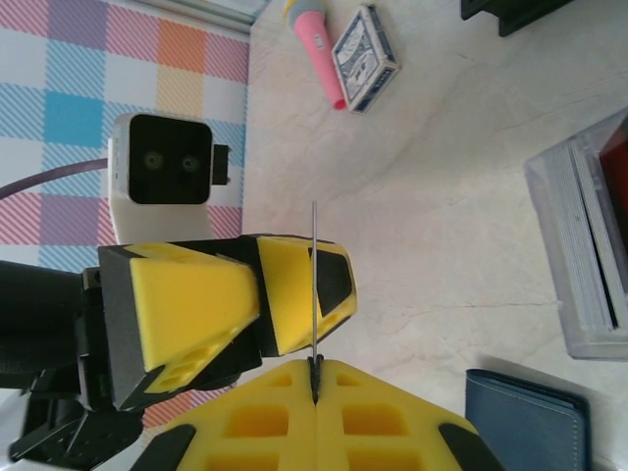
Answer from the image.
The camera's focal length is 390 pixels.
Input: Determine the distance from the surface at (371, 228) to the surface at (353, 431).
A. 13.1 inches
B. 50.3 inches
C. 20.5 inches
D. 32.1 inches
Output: A. 13.1 inches
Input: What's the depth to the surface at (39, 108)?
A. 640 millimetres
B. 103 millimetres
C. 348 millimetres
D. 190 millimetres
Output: A. 640 millimetres
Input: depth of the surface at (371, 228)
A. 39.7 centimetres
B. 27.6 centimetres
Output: A. 39.7 centimetres
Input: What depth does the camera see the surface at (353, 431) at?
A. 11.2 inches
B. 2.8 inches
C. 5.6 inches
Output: B. 2.8 inches
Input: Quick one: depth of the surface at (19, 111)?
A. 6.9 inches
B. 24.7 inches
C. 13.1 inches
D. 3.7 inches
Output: B. 24.7 inches
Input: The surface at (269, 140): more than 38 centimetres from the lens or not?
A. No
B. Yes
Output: B. Yes
